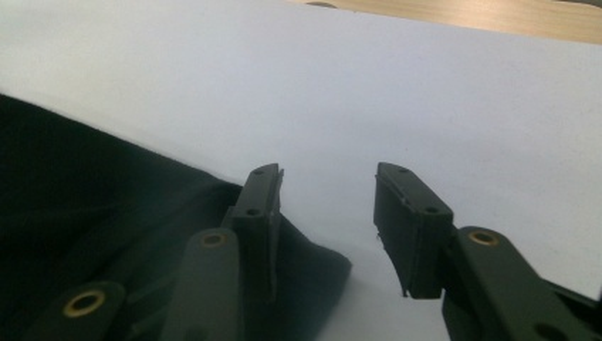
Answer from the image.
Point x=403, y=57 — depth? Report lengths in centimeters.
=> 21.8 centimeters
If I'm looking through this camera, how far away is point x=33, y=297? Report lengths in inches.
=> 5.1 inches
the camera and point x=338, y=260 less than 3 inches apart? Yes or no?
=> no
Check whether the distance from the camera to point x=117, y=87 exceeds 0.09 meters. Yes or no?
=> yes
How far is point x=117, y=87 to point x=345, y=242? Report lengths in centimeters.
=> 19.9 centimeters
